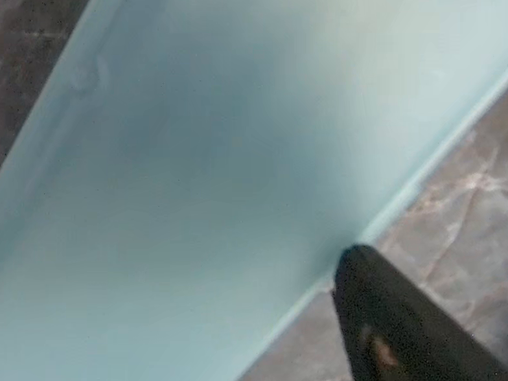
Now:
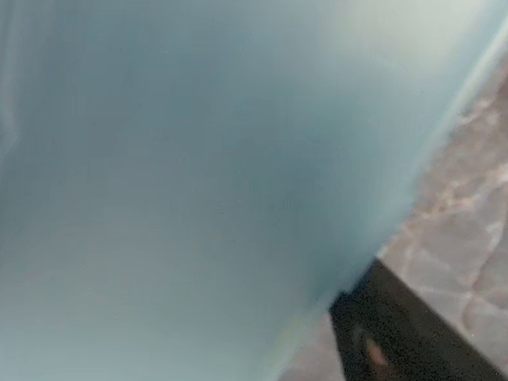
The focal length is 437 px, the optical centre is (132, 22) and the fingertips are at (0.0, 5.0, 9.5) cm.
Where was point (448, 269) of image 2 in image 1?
[412, 262]
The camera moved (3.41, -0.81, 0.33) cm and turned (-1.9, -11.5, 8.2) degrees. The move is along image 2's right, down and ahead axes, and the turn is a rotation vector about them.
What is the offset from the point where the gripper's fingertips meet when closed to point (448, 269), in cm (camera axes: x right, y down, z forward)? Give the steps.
Same point in image 1: (412, 262)
Lens distortion: small
Without the rotation = (412, 262) rotated by (1.9, 11.5, -8.2) degrees = (588, 229)
Parallax in x = 588 - 448 = 140 px
Pixels from centre = 588 - 132 = 456 px
Depth = (focal length * move right - pixels from centre * move ahead) / parallax = (437 * 3.41 - 456 * 0.33) / 140 = (1490.17 - 150.48) / 140 = 1339.69 / 140 = 9.6 cm
Right of the camera ~ 6.9 cm
Down from the camera ~ 5.1 cm
From the fingertips = (right, down, depth) - fingertips = (6.9, 5.1, 9.6) - (0.0, 5.0, 9.5) = (6.9, 0.1, 0.1) cm
Between the fingers? no
